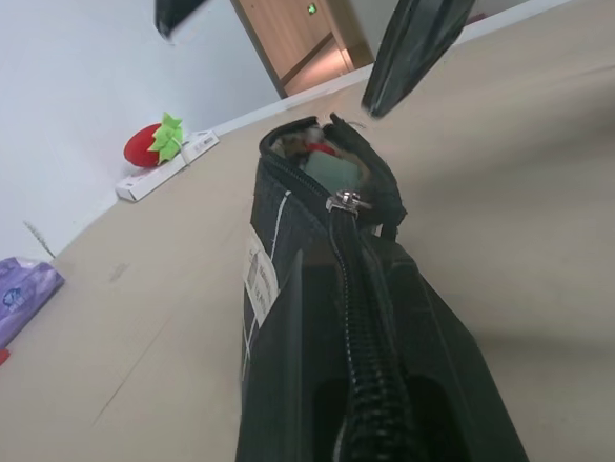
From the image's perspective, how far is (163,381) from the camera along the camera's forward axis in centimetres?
26.5

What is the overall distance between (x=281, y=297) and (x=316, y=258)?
10 millimetres

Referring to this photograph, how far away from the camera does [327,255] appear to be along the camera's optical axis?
78mm

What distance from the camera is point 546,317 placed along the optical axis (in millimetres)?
175

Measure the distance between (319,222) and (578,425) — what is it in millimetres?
117

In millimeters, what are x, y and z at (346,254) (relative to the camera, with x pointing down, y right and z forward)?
(4, 7, 79)

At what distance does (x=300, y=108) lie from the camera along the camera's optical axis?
683 mm

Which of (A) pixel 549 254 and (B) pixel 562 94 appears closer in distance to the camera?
(A) pixel 549 254

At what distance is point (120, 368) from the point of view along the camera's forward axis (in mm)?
299

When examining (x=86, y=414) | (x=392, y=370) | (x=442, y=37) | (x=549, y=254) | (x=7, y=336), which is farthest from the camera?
(x=7, y=336)

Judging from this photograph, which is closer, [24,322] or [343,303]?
[343,303]

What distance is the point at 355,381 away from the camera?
0.059 meters

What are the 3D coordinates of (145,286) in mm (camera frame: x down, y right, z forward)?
(53, -155, 395)

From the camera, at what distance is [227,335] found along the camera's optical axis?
0.895 ft

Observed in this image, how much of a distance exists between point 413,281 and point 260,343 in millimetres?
29

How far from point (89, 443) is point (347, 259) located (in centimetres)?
25.3

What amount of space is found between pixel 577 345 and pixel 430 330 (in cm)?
13.2

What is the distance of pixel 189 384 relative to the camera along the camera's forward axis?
0.819 feet

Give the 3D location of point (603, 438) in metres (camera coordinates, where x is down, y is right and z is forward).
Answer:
(0.067, 0.096, 0.132)

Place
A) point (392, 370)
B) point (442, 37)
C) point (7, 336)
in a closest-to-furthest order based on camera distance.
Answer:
1. point (392, 370)
2. point (442, 37)
3. point (7, 336)

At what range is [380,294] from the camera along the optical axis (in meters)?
0.069
